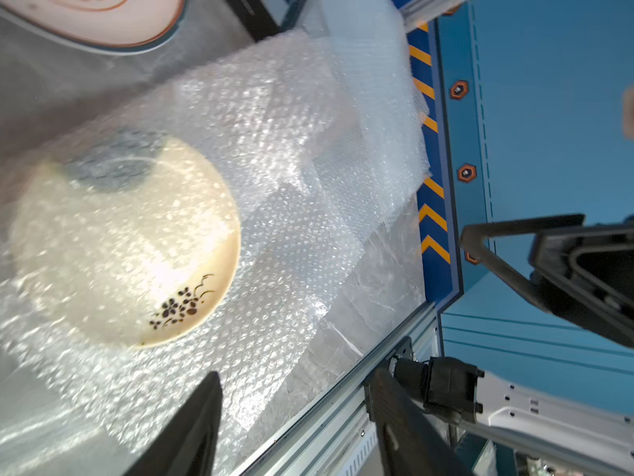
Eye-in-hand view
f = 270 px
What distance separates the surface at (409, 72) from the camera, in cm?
66.8 cm or so.
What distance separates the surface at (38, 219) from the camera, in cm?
15.4 cm or so.
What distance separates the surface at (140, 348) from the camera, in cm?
19.1 cm or so.
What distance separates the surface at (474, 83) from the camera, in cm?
66.4 cm or so.
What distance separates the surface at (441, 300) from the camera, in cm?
75.4 cm or so.
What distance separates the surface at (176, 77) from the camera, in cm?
22.7 cm or so.
